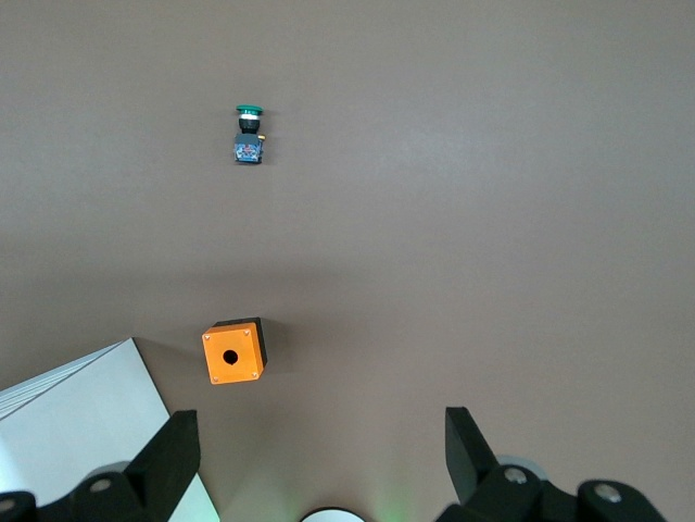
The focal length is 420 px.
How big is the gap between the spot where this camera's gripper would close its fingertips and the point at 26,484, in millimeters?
414

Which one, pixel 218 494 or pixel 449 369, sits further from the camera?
pixel 218 494

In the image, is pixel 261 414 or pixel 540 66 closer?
pixel 540 66

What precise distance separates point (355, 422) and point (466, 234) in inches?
13.82

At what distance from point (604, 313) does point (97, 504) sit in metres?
0.710

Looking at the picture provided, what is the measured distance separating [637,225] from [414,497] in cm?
56.1

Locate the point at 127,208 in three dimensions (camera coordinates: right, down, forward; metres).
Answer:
(-0.343, -0.084, 0.644)

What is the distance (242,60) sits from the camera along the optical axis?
0.605m

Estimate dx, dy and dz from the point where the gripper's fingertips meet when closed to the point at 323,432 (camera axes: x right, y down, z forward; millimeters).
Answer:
(-34, 220, 528)

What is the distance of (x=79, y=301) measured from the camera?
0.668m

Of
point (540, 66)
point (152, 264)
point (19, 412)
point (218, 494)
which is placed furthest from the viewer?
point (218, 494)

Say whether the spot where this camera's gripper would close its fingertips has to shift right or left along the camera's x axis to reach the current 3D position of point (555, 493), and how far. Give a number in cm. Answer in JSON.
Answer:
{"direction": "right", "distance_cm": 6.3}

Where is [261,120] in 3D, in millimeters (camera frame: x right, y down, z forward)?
(-131, -210, 618)

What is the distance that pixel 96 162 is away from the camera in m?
0.634

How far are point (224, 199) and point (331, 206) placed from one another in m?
0.164

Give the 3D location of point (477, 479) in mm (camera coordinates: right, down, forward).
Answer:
(35, 59, 114)

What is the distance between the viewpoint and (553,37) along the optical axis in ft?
1.919

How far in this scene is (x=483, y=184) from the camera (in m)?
0.621

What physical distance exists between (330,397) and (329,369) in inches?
1.91

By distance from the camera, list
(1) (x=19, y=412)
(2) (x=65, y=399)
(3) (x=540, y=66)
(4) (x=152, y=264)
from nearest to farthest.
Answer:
(1) (x=19, y=412)
(2) (x=65, y=399)
(3) (x=540, y=66)
(4) (x=152, y=264)

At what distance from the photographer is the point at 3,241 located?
0.656 metres

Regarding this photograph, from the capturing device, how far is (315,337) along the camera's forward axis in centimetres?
66.7

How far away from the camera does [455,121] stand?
608mm

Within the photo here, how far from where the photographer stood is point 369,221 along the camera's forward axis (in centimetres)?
63.5

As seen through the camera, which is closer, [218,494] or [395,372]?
[395,372]

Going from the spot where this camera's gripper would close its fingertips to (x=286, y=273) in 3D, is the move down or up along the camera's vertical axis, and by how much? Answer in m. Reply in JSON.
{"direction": "up", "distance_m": 0.043}

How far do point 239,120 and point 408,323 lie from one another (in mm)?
393
